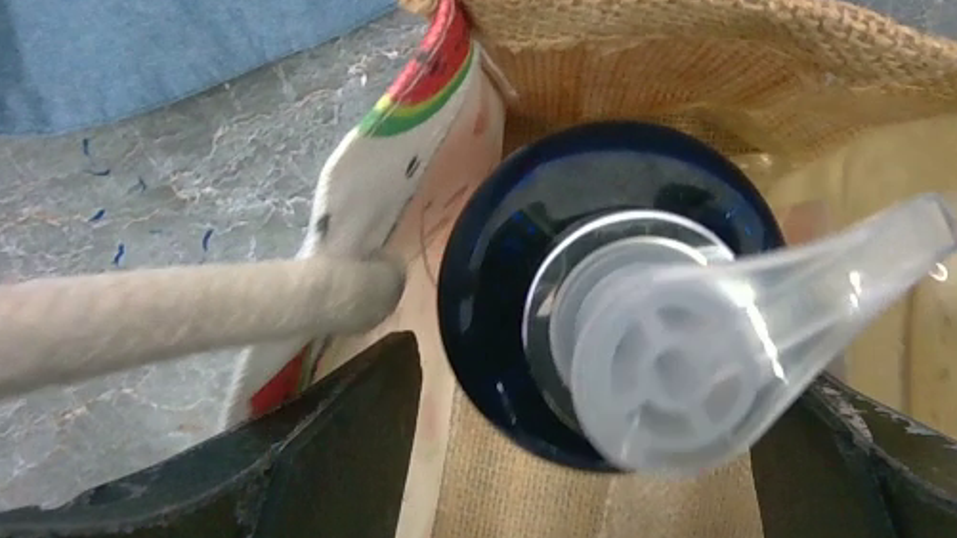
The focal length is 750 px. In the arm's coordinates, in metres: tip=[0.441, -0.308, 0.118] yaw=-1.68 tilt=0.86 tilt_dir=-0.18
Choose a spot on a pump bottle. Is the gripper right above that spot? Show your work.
Pump bottle: pixel (606, 292)
Spot straight below the gripper: (577, 348)
Offset right in the image ~ -0.002 m
Offset up in the image ~ 0.016 m
Image right, in the arm's axes = (cos(yaw), sin(yaw)) = (cos(-1.68), sin(-1.68)) = (-0.109, -0.994)
Image up, in the arm's axes = (-sin(yaw), cos(yaw)) = (0.994, -0.109)
Move = offset right * image right + offset up * image up = -0.002 * (-0.109, -0.994) + 0.016 * (0.994, -0.109) = (0.016, 0.000) m
Target = tip + move = (0.441, -0.308) + (0.016, 0.000) = (0.457, -0.308) m
Length of the move = sqrt(0.016**2 + 0.000**2) = 0.016 m
Lined up (within 0.02 m)? 0.016 < 0.02, so yes
